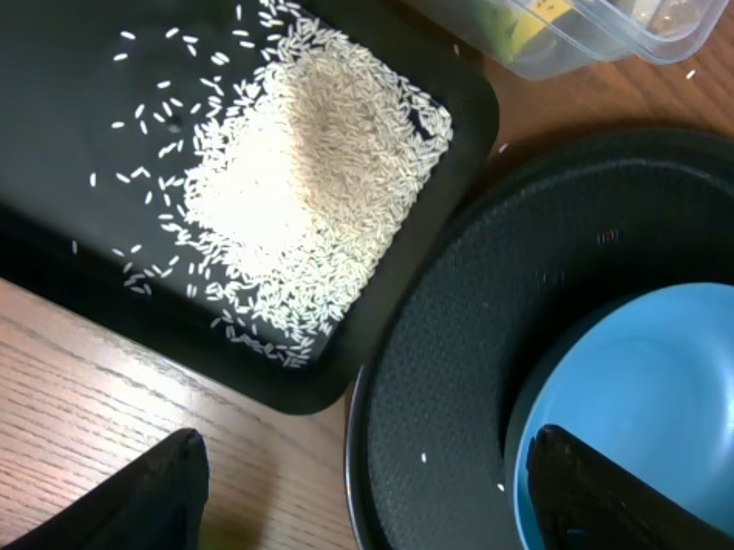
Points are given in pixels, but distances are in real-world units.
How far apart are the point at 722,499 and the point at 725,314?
5.20 inches

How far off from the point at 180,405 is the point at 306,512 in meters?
0.100

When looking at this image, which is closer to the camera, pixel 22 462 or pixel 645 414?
pixel 22 462

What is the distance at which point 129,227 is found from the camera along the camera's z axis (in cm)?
25.2

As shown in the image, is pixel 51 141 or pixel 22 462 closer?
pixel 51 141

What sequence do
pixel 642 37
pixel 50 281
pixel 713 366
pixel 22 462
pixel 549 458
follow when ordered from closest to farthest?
pixel 549 458 < pixel 642 37 < pixel 50 281 < pixel 22 462 < pixel 713 366

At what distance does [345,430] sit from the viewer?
0.951 ft

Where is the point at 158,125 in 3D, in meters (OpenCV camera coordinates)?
(-0.103, -0.073, 0.247)

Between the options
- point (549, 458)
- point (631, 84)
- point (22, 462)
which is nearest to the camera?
point (549, 458)

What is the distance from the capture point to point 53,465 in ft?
0.871

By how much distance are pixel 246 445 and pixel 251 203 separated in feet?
0.448

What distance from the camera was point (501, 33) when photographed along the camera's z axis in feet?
0.806

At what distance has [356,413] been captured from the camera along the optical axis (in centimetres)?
28.3

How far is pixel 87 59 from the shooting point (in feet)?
0.777

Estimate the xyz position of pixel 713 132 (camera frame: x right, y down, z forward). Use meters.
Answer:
(0.216, -0.089, 0.309)

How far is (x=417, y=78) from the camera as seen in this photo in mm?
266

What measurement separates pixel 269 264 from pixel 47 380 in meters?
0.129

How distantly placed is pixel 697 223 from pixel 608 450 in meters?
0.156

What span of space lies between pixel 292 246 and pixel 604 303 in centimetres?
19.2

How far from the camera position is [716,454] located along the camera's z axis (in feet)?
1.098

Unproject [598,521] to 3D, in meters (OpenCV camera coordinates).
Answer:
(0.033, 0.035, 0.070)

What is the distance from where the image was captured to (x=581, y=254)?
11.84 inches

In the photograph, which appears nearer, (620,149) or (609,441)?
(620,149)
